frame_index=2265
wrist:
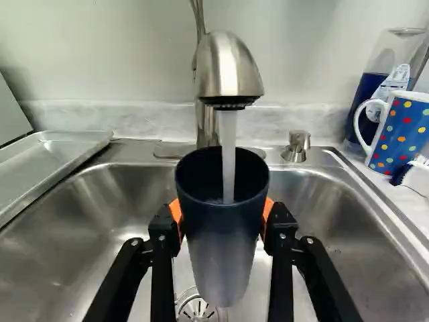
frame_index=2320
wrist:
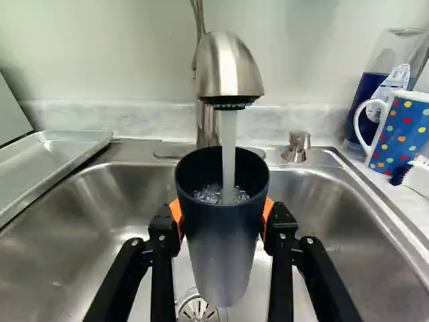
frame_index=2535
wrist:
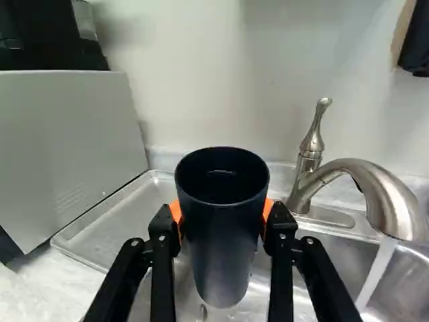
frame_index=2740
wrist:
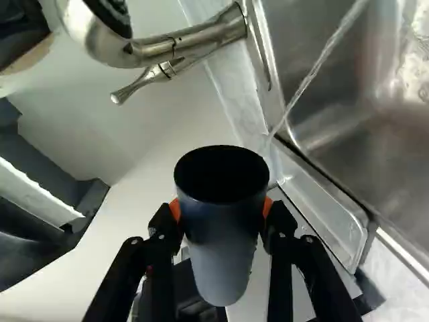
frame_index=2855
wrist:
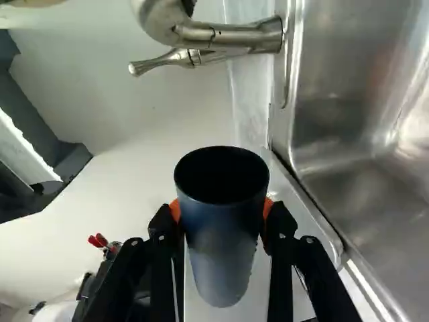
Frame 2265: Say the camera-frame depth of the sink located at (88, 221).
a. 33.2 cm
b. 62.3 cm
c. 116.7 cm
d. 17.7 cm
a
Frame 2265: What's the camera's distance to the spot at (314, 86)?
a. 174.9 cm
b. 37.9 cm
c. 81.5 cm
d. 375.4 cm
b
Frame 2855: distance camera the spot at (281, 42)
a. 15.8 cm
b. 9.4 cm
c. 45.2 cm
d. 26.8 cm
d
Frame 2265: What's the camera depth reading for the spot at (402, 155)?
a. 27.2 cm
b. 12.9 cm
a
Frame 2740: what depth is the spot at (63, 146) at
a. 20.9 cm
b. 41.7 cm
b
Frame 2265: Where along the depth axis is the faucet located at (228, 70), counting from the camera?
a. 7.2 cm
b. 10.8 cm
b
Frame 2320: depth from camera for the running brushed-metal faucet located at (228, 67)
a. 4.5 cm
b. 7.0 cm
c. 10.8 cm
c
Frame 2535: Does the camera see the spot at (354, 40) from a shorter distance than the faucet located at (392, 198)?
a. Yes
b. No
b
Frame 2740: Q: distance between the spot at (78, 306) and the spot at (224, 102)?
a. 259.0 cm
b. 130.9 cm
b
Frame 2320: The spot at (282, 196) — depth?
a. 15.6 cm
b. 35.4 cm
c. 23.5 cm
b
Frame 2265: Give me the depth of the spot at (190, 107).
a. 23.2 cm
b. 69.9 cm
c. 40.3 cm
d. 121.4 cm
c
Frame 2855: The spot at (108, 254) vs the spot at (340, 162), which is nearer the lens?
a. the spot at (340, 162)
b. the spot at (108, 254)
a
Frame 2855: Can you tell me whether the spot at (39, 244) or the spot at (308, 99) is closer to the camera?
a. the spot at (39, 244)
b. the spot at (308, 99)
b
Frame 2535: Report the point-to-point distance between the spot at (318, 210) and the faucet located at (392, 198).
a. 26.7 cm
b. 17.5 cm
a
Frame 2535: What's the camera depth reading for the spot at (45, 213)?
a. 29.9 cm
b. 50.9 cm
a
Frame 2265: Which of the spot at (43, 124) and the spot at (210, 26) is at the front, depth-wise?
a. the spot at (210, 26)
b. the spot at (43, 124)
a
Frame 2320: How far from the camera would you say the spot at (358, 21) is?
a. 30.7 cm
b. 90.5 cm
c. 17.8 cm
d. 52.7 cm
a
